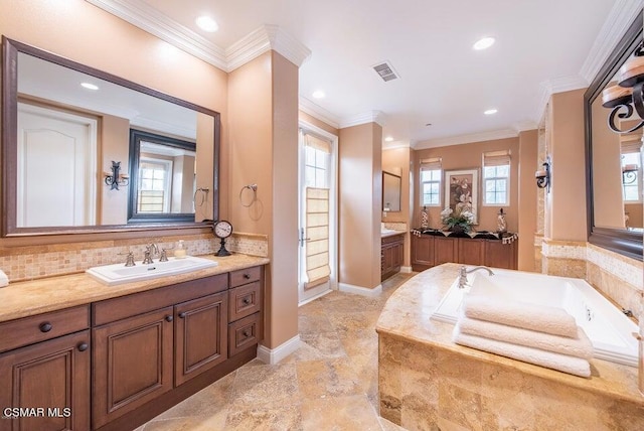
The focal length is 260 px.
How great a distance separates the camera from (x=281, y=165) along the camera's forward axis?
2193 mm

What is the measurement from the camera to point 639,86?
4.07 ft

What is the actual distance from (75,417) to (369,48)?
308 centimetres

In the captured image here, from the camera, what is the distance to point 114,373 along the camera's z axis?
1.34 metres

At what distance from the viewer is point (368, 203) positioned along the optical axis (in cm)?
378

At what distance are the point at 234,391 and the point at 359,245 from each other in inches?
98.6

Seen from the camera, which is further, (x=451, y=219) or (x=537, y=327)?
(x=451, y=219)

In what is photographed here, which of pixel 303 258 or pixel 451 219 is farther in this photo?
pixel 451 219

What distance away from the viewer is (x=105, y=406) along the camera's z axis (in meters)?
1.30

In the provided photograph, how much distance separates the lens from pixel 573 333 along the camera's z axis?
3.85 ft

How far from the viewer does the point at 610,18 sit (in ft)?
6.03

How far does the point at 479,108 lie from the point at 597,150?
159cm

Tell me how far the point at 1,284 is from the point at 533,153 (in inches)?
228

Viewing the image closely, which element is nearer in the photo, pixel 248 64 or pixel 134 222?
pixel 134 222

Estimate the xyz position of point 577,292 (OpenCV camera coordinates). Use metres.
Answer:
(2.03, 0.61, 2.04)

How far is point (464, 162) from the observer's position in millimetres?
4984

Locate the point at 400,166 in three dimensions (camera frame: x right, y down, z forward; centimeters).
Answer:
(162, -100, 527)

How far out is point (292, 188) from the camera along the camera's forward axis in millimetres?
2303

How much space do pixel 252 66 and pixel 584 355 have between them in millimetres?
2840

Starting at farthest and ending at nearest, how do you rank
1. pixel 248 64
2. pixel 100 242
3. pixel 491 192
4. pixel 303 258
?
pixel 491 192 → pixel 303 258 → pixel 248 64 → pixel 100 242

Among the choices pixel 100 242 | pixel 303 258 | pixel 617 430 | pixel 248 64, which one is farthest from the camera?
pixel 303 258

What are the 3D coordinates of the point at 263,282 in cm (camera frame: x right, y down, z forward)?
(-49, 56, 215)

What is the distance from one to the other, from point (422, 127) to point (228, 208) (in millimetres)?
3535
